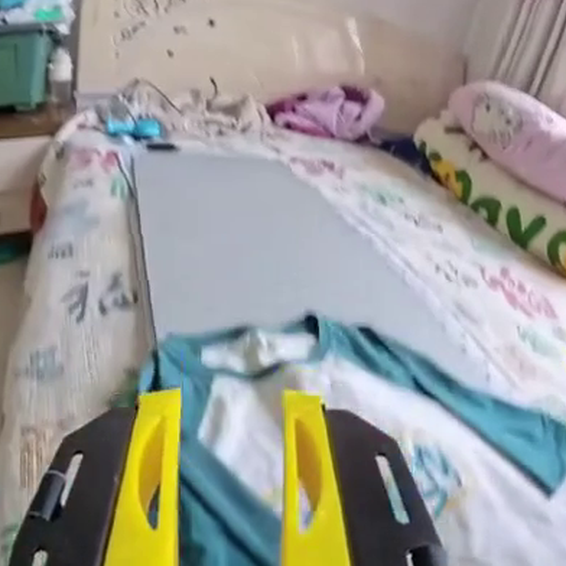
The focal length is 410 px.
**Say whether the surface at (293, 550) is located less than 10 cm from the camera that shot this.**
Yes.

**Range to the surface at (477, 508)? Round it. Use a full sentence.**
From the lens, the surface at (477, 508) is about 37 cm away.

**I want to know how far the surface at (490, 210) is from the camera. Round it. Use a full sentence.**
From the viewpoint of this photo, the surface at (490, 210) is 141 cm away.

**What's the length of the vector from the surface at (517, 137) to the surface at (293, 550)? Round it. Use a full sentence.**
Going straight from the surface at (517, 137) to the surface at (293, 550) covers 166 cm.

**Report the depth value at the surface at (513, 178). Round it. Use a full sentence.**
The estimated depth of the surface at (513, 178) from the camera is 140 cm.

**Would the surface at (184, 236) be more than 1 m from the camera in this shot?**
No.

